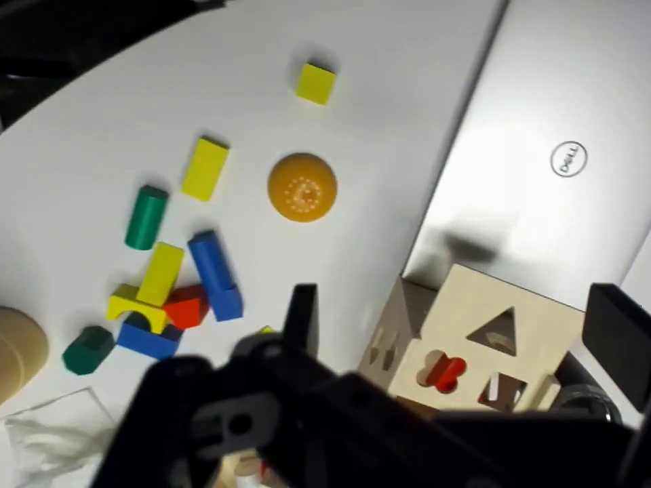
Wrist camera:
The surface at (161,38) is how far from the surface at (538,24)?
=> approximately 34.6 cm
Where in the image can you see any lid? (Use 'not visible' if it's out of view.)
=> (535,326)
